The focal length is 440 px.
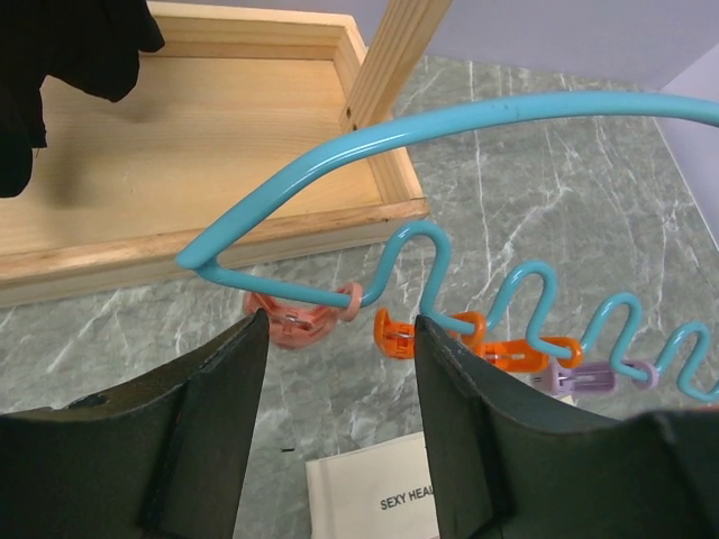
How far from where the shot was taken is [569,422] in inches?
2.53

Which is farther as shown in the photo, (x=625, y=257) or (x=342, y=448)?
(x=625, y=257)

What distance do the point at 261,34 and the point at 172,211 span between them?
20.1 cm

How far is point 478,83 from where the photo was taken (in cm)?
56.8

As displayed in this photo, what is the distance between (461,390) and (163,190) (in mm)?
349

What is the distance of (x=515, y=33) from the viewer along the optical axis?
555 millimetres

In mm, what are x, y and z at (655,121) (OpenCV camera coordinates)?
(467, -236, 682)

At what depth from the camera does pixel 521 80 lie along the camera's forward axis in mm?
603

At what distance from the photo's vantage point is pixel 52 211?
1.087 feet

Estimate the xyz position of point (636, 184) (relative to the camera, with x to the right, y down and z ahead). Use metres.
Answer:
(0.387, -0.122, 0.605)

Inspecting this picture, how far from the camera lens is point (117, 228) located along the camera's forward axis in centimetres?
34.4

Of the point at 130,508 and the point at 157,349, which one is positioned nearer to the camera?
the point at 130,508

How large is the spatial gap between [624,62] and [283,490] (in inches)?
28.88

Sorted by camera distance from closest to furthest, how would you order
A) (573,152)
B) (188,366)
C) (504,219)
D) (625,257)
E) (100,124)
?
(188,366)
(100,124)
(504,219)
(625,257)
(573,152)

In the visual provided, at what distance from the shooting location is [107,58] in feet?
0.944

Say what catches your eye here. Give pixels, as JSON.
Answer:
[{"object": "salmon clip", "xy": [294, 320]}, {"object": "orange clip", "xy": [393, 334]}]

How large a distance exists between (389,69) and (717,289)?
21.22 inches

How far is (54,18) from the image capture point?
0.249 m
